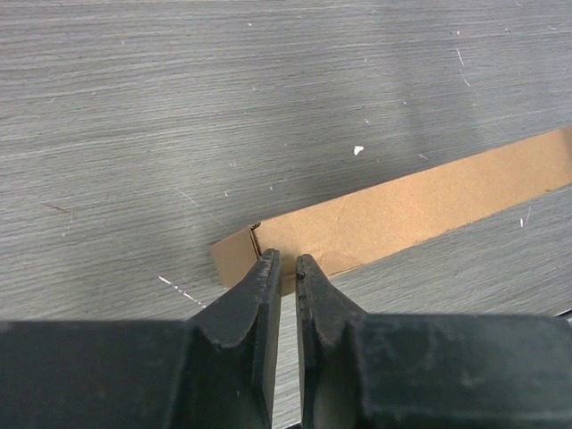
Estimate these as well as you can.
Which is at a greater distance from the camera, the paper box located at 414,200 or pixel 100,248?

pixel 100,248

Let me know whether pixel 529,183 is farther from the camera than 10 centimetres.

yes

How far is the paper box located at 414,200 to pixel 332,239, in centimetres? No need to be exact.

4 centimetres

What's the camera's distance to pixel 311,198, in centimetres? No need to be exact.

30 centimetres

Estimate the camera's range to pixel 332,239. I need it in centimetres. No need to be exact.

16 centimetres

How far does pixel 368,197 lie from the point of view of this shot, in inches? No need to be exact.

7 inches

